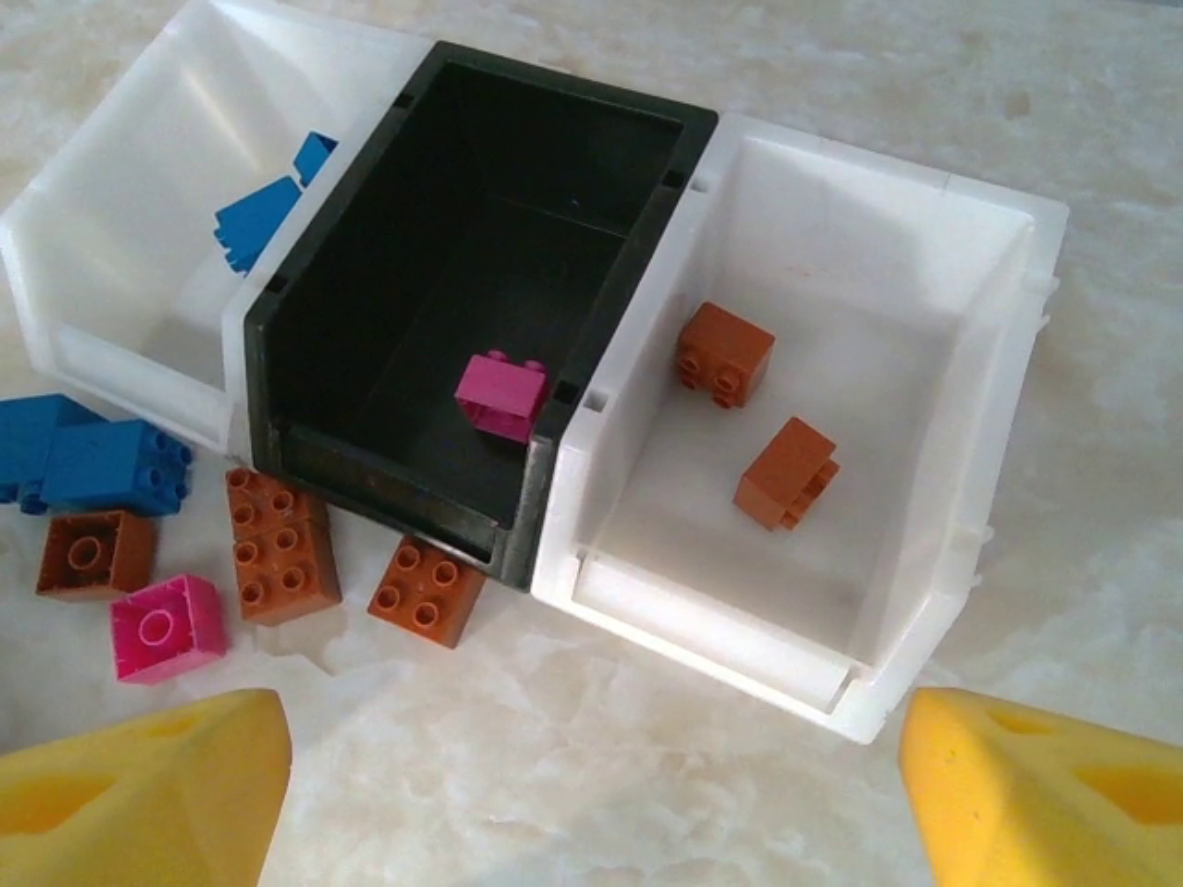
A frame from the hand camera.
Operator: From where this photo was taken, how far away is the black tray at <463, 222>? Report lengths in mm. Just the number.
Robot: 341
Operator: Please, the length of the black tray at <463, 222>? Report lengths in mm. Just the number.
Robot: 183
